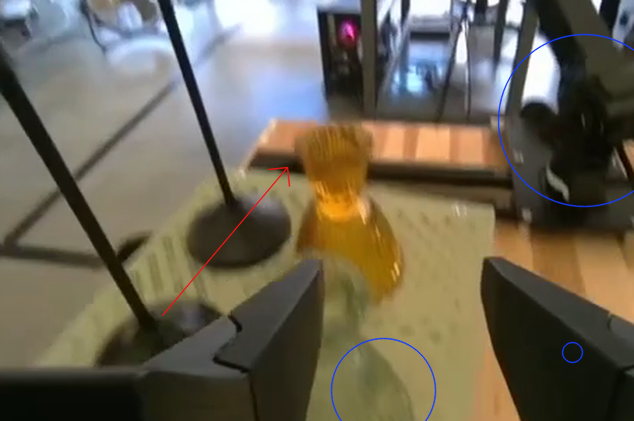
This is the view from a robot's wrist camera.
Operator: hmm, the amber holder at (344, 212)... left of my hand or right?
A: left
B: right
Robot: A: left
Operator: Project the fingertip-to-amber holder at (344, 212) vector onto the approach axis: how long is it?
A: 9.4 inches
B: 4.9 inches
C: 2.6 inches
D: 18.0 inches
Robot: B: 4.9 inches
